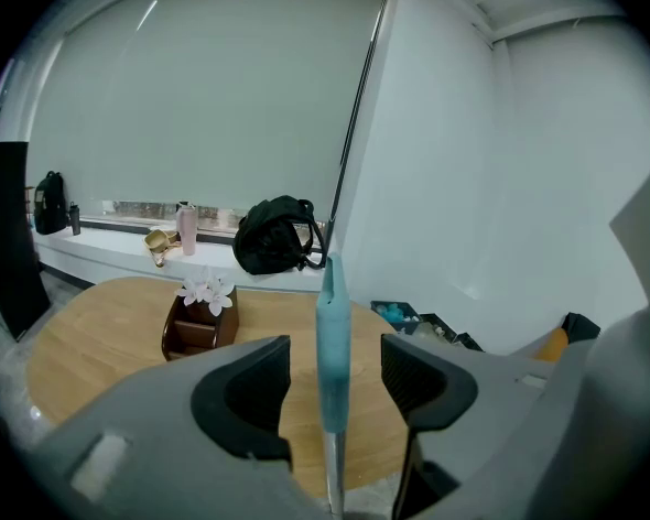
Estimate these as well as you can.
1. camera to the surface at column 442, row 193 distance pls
794 mm.
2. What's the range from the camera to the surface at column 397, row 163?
690 mm.
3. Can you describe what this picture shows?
A gripper is over an oval wooden table with a dark brown wooden holder and white flowers on it, while bags and bottles sit on a windowsill behind, below a large window with a lowered blind.
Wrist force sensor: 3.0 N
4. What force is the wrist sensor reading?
The wrist force sensor reads 3.0 N.
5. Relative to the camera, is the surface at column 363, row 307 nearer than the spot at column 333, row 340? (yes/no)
No.
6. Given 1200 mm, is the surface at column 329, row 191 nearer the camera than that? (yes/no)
Yes.
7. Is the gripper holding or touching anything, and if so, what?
The gripper has a slim object with a light blue handle and a metal shaft between its jaws.
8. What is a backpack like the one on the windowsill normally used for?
Carrying personal belongings
